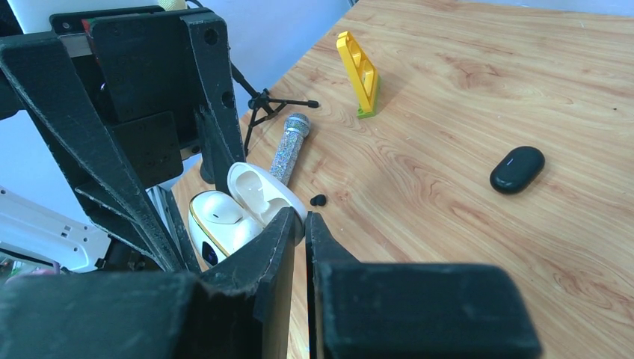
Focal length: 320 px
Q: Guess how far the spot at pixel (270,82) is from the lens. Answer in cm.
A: about 86.0 centimetres
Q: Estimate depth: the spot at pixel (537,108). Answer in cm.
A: about 41.6 centimetres
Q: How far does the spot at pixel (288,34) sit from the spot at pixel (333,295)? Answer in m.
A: about 0.877 metres
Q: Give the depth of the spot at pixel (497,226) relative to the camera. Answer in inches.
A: about 14.4 inches
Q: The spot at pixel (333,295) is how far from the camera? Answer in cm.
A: about 3.2 centimetres
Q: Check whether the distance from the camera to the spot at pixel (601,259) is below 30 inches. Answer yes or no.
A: yes
